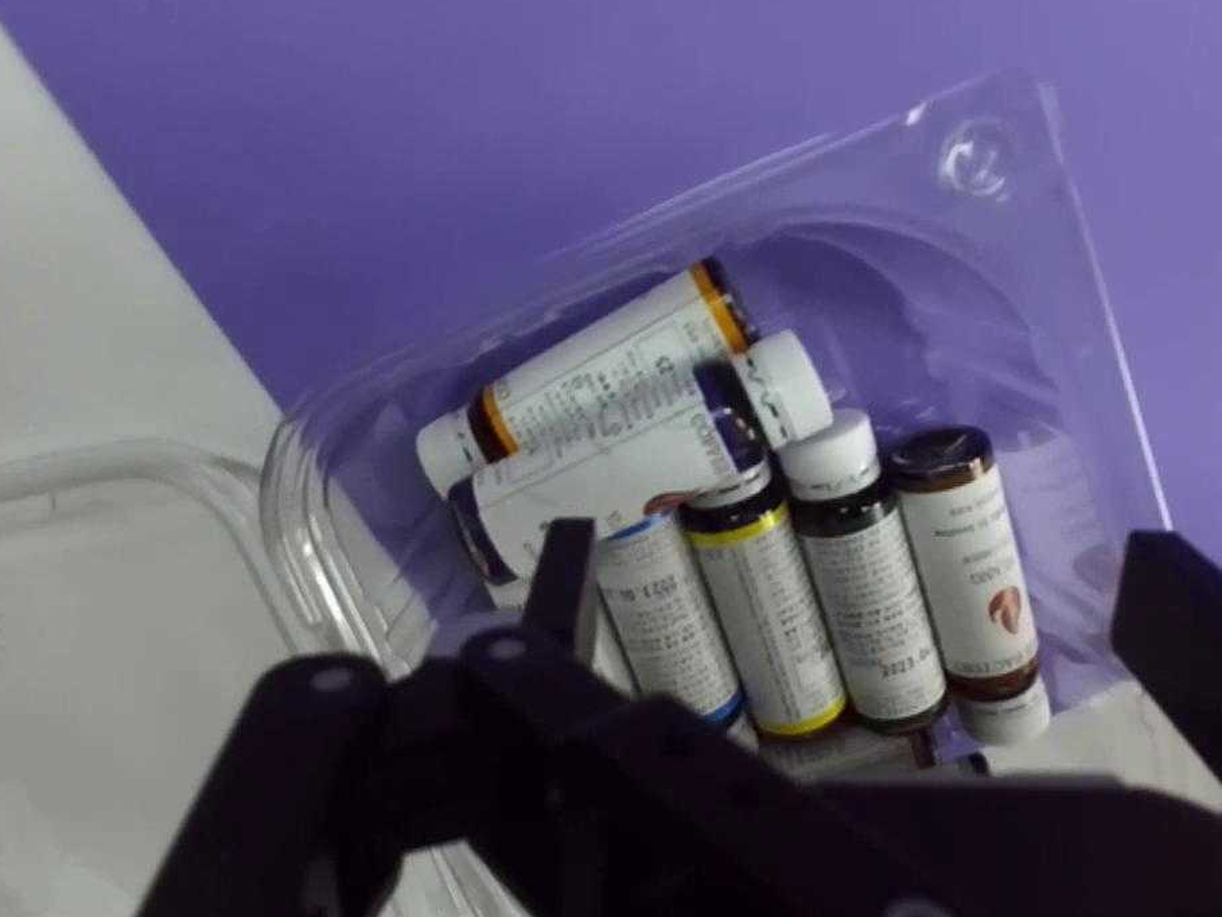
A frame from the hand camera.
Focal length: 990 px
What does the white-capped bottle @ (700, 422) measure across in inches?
1.0 in
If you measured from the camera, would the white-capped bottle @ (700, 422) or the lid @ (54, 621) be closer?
The white-capped bottle
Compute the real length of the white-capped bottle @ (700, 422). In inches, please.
3.2 in
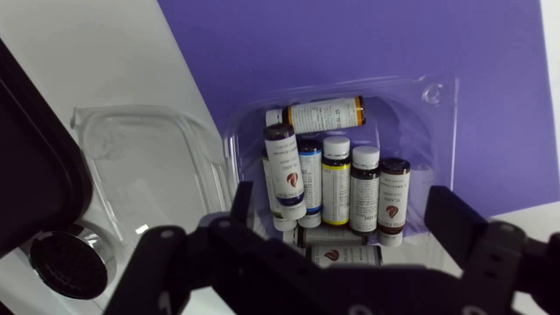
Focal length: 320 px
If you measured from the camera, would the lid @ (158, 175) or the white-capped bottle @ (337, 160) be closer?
The white-capped bottle
